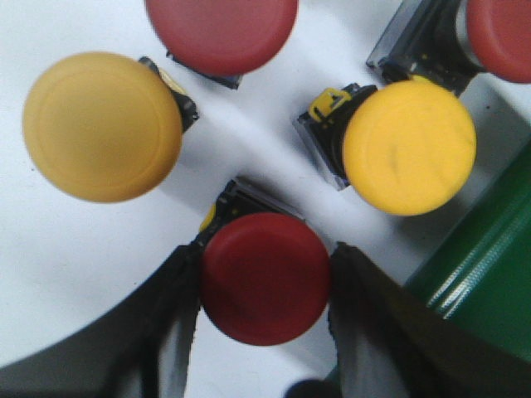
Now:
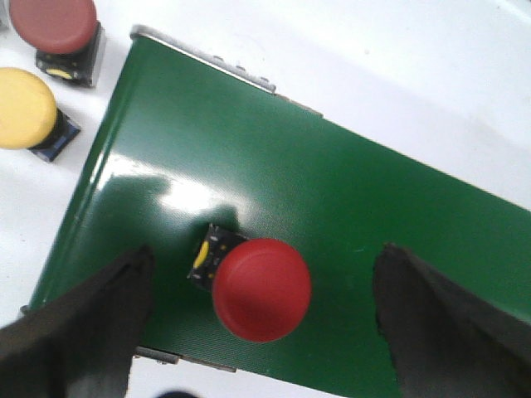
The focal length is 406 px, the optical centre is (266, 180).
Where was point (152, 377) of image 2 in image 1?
out of view
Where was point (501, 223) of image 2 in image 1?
out of view
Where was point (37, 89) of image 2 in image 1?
[467, 132]
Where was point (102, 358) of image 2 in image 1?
on the gripper
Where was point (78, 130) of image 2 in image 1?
hidden
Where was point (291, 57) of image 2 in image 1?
out of view
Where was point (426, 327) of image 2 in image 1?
on the gripper
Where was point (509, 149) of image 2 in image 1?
out of view
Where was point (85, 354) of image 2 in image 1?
on the gripper
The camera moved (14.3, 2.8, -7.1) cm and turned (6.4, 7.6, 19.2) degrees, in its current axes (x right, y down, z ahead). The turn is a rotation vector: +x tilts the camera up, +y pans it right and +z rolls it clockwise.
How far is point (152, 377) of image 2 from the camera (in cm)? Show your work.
In image 1: out of view, so can't triangulate
Depth by eye ≈ 27.7 cm
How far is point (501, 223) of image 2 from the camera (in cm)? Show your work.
In image 1: out of view, so can't triangulate
Depth by eye ≈ 27.4 cm
